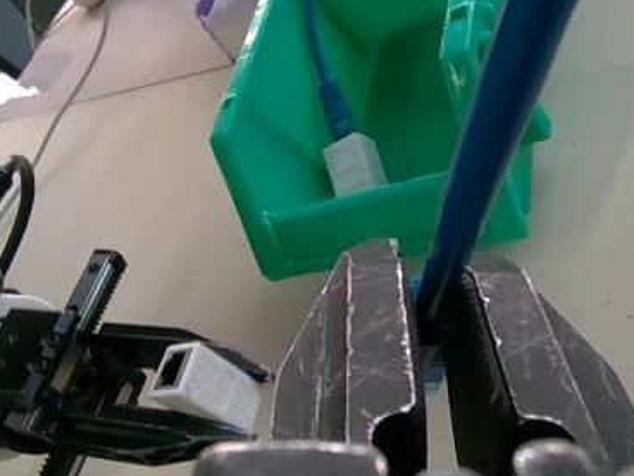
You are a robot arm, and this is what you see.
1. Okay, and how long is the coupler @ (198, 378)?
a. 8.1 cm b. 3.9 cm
b.
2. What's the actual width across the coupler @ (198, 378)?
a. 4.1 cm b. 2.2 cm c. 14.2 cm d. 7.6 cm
b.
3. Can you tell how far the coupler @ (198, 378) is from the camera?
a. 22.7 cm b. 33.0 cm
a.
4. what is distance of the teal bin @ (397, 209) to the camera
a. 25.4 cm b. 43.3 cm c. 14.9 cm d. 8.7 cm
a.
